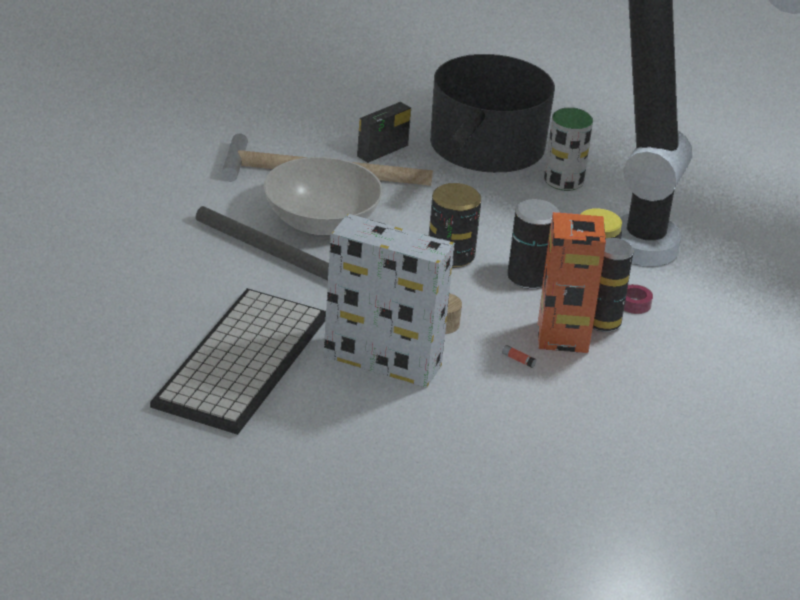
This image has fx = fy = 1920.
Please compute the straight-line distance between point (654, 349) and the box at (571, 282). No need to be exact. 0.2 m
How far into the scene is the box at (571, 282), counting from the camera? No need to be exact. 2.7 m
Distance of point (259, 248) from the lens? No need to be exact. 2.9 m
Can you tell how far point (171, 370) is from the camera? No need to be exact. 2.6 m
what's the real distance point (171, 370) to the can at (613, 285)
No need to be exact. 0.6 m
